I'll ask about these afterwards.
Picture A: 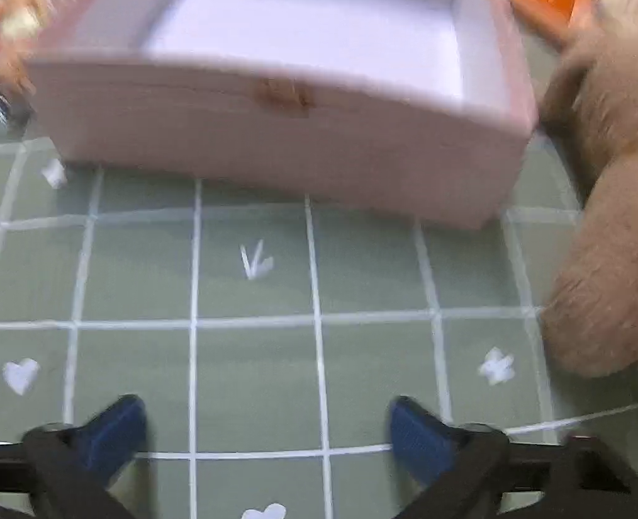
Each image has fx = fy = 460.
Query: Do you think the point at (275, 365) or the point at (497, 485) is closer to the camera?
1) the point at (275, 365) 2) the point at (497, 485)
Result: 2) the point at (497, 485)
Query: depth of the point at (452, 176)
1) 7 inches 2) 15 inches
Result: 1) 7 inches
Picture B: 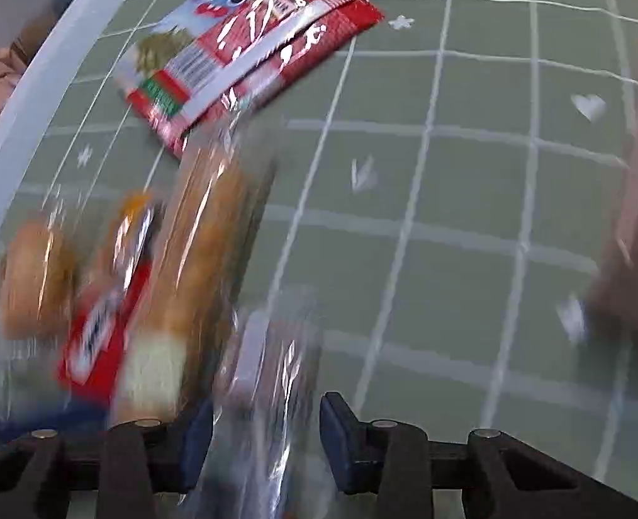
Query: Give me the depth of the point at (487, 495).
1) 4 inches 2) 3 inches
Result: 2) 3 inches
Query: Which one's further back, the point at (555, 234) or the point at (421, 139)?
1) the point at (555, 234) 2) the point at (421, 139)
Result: 2) the point at (421, 139)
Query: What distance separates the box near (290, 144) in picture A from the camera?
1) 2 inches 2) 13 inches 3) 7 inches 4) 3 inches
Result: 3) 7 inches
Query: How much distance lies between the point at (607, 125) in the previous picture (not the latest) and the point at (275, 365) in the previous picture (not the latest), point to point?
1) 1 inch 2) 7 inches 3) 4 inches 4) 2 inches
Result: 2) 7 inches
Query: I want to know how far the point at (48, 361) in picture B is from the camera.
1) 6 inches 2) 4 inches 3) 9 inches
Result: 3) 9 inches
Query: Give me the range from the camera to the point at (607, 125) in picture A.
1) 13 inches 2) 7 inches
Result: 2) 7 inches
